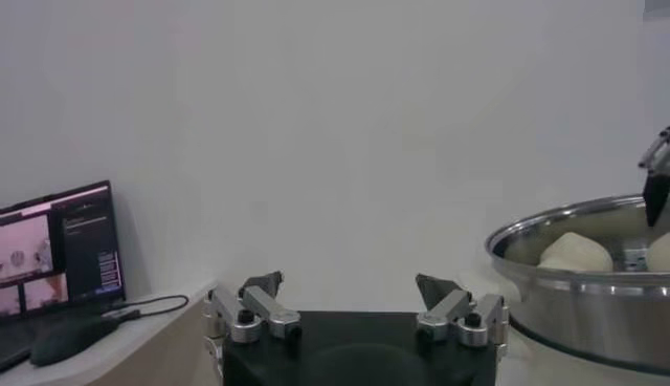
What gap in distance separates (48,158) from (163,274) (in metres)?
0.366

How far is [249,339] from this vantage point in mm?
149

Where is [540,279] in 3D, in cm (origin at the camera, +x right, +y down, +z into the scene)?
(17.5, 7.3, 29.3)

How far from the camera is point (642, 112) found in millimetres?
629

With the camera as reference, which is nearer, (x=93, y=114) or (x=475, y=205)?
(x=475, y=205)

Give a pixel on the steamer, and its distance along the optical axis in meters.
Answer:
[586,283], 0.260 meters

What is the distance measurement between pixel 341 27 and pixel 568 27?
0.425 m

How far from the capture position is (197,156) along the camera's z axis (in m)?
0.719

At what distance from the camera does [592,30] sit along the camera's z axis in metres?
0.630

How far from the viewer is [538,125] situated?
25.57 inches

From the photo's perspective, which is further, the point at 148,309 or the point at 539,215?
the point at 148,309

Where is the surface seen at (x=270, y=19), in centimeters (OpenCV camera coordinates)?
(-13.4, -35.3, 69.3)

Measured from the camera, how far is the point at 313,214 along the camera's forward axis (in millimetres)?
700

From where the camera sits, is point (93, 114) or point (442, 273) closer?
point (442, 273)

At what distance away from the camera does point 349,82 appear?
2.239ft

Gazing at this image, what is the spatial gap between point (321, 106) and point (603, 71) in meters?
0.530

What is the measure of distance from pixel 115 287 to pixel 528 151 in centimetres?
87.2

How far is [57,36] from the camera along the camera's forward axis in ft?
2.456
